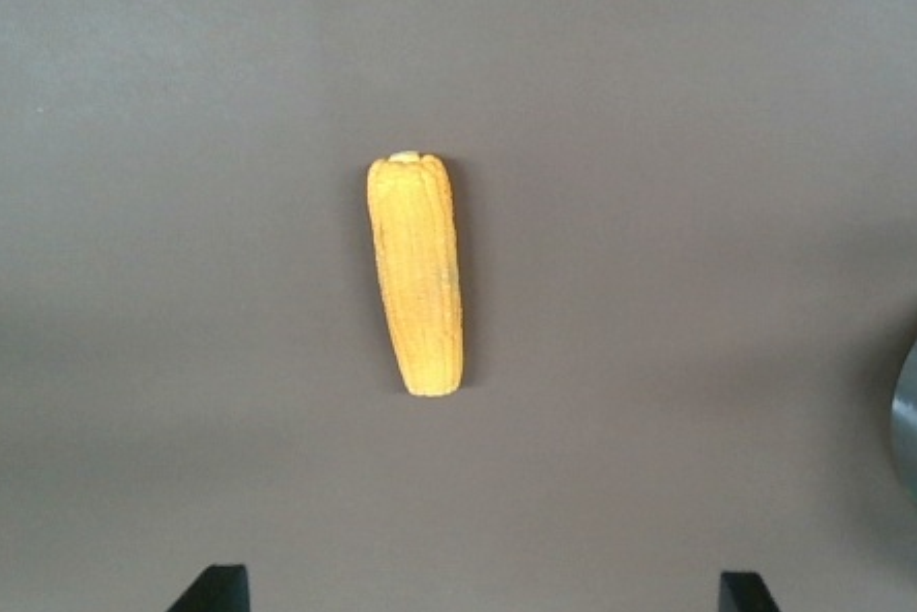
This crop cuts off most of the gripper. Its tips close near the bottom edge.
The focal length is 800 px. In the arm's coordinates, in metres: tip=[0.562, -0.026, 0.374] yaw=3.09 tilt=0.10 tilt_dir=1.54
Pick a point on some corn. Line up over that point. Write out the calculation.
Corn: at (416, 302)
Spot straight below the gripper: (520, 269)
Gap right in the image ≈ -0.063 m
Gap up in the image ≈ -0.012 m
Image right, in the arm's axes = (cos(yaw), sin(yaw)) = (cos(3.09), sin(3.09)) = (-0.999, 0.052)
Image up, in the arm's axes = (-sin(yaw), cos(yaw)) = (-0.052, -0.999)
Move = gap right * image right + gap up * image up = -0.063 * (-0.999, 0.052) + (-0.012) * (-0.052, -0.999) = (0.064, 0.009) m
Target = tip + move = (0.562, -0.026) + (0.064, 0.009) = (0.626, -0.017) m
Distance to move = sqrt(0.064^2 + 0.009^2) = 0.065 m
Lined up before the move (within 0.02 m)? 0.065 >= 0.02, so no
